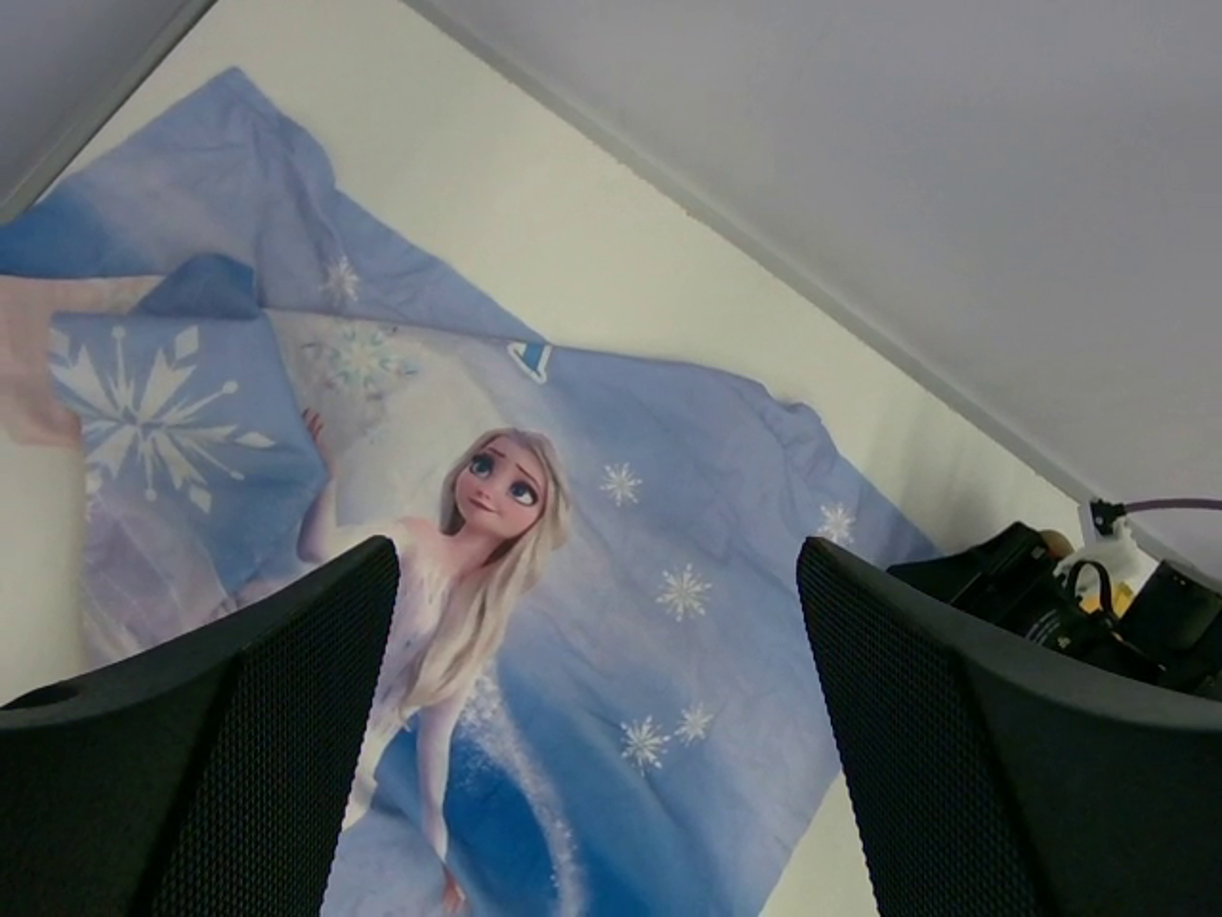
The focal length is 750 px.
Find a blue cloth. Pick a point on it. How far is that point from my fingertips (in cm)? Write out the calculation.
Where the fingertips would meet: pixel (596, 554), depth: about 14.9 cm
Blue cloth: pixel (642, 768), depth: about 53.1 cm
Forward = object depth - fingertip depth = 53.1 - 14.9 = 38.2 cm
Right of the fingertips: about 2.4 cm
Down from the fingertips: about 19.9 cm
Straight-line distance = sqrt(forward^2 + right^2 + down^2) = sqrt(38.2^2 + 2.4^2 + 19.9^2) = 43.1 cm
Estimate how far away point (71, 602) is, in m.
0.423
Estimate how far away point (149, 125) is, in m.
0.485
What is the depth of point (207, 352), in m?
0.384
